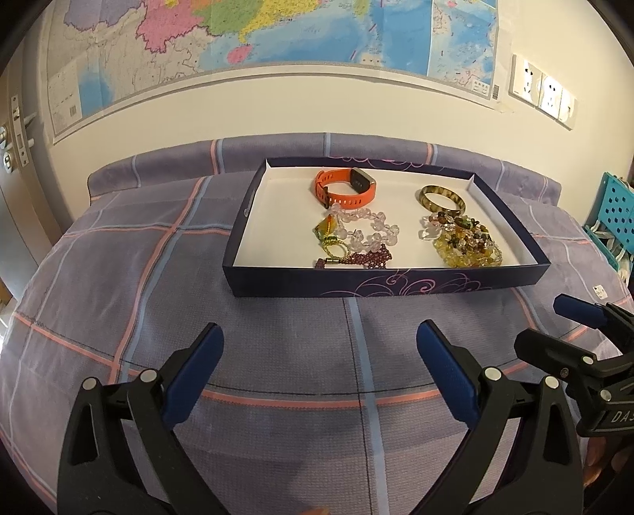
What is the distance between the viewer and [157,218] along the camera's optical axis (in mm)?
235

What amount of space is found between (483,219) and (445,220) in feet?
0.270

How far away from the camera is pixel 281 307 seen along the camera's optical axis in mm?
165

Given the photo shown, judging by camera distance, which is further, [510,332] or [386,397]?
[510,332]

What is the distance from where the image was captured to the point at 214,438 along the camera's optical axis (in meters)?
0.096

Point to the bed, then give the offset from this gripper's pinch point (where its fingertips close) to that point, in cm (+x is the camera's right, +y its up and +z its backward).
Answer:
(119, 246), offset (-21.4, 4.5, -6.6)

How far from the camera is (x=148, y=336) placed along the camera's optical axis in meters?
0.136

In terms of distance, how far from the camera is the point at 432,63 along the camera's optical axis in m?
0.252

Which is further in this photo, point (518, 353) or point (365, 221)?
point (365, 221)

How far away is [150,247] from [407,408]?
0.828 ft

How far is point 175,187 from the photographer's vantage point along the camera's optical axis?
28.2cm

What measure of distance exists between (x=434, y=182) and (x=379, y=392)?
0.276 metres

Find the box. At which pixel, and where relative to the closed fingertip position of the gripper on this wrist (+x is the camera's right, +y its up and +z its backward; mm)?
(396, 282), offset (54, 16, -32)

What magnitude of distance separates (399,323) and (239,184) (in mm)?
243

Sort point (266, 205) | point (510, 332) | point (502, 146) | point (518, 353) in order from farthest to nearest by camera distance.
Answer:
point (502, 146)
point (266, 205)
point (510, 332)
point (518, 353)

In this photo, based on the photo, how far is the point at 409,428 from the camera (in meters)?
0.105

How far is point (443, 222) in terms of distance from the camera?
8.84 inches

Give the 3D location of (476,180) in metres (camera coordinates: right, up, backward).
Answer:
(0.226, 0.108, -0.286)

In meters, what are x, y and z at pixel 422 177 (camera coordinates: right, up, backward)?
(0.137, 0.103, -0.292)
